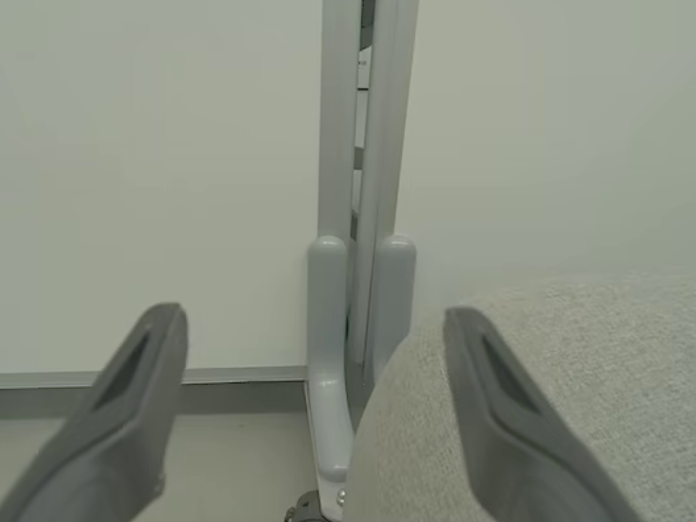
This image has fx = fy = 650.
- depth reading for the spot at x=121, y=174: 0.583 m
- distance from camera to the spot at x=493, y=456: 0.087 m
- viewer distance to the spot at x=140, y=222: 0.605 m
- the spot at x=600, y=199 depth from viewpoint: 0.652 m
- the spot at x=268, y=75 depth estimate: 0.564 m
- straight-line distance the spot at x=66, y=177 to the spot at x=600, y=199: 0.509 m
